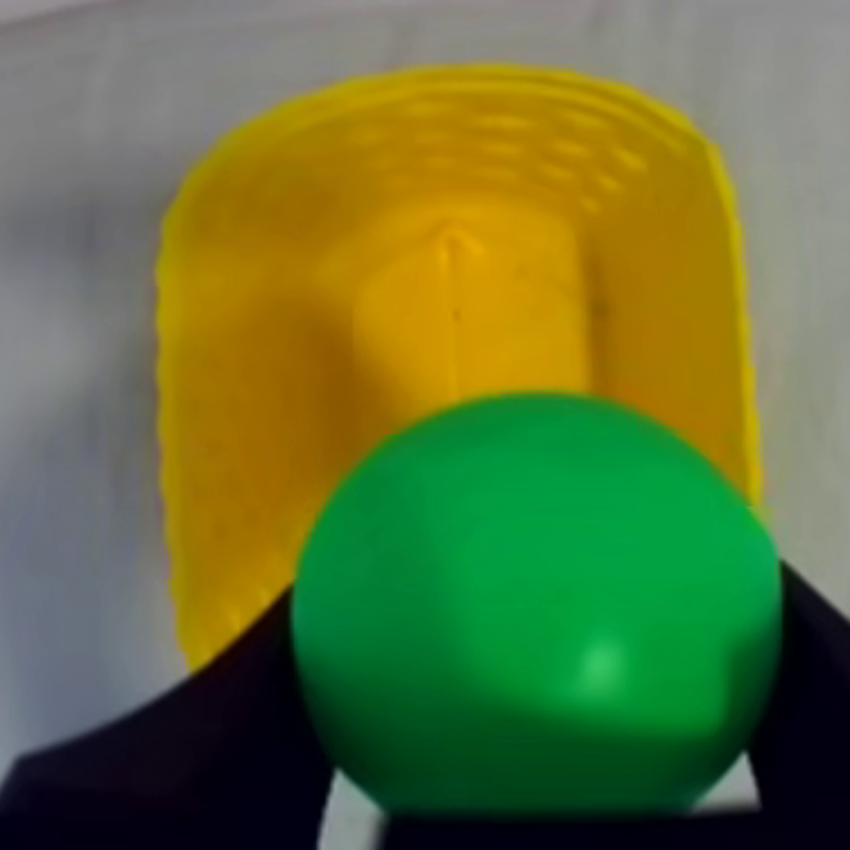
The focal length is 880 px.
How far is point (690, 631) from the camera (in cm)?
10.1
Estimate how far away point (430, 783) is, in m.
0.100
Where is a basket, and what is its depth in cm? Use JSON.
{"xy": [453, 233], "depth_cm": 37.1}
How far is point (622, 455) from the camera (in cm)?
11.0
